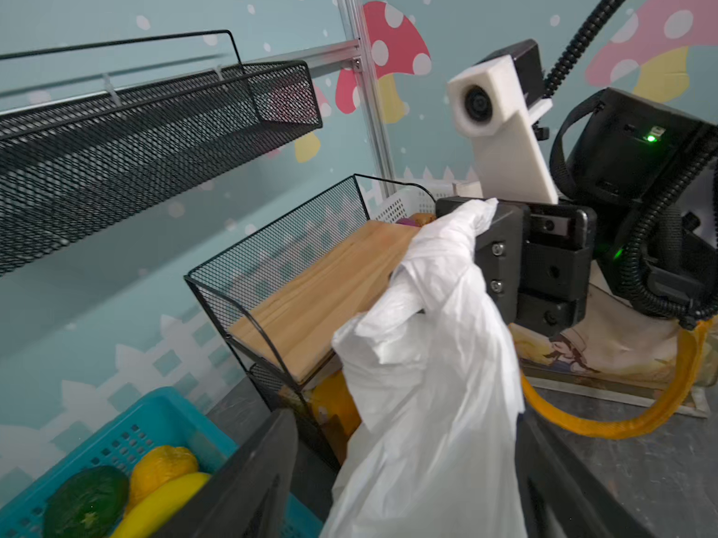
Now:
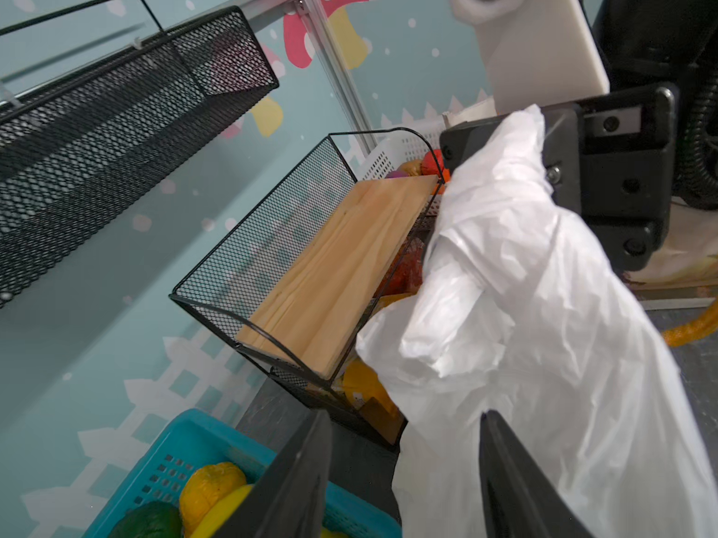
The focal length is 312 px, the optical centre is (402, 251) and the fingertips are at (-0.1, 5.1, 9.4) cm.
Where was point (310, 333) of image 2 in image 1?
[296, 340]
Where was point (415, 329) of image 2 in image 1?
[368, 318]
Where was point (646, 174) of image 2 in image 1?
[564, 267]
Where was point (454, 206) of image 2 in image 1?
[414, 248]
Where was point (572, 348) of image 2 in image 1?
[462, 351]
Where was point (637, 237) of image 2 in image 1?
[552, 311]
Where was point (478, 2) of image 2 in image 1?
[470, 124]
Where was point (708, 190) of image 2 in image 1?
[641, 298]
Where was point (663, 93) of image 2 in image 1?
[580, 213]
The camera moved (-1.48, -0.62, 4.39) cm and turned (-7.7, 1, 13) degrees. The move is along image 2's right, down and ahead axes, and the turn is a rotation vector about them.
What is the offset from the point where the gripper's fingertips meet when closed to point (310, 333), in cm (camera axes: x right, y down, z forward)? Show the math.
Same point in image 1: (296, 340)
Lens distortion: small
Without the rotation = (296, 340) rotated by (7.7, -1, -13) degrees = (311, 318)
Parallax in y = 318 - 333 = -15 px
Pixels from centre = 318 - 251 = 67 px
Depth = (focal length × move down - pixels from centre × move ahead) / parallax = (312 × (-0.62) - 67 × 4.39) / (-15) = (-193.44 - 294.13) / (-15) = -487.57 / (-15) = 32.5 cm
Right of the camera ≈ -9.5 cm
Down from the camera ≈ 7.9 cm
From the fingertips = (right, down, depth) - fingertips = (-9.5, 7.9, 32.5) - (-0.1, 5.1, 9.4) = (-9.4, 2.8, 23.1) cm
Between the fingers? no
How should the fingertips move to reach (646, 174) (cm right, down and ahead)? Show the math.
Same point in image 1: (564, 267)
Lens distortion: small
Without the rotation = (564, 267) rotated by (7.7, -1, -13) degrees = (553, 189)
Parallax in x = 553 - 646 = -93 px
Pixels from centre = 553 - 402 = 151 px
Depth = (focal length × move right - pixels from centre × move ahead) / parallax = (312 × (-1.48) - 151 × 4.39) / (-93) = (-461.76 - 662.89) / (-93) = -1124.65 / (-93) = 12.1 cm
Right of the camera ≈ 9.5 cm
Down from the camera ≈ -2.8 cm
From the fingertips = (right, down, depth) - fingertips = (9.5, -2.8, 12.1) - (-0.1, 5.1, 9.4) = (9.6, -7.9, 2.7) cm
Between the fingers? no
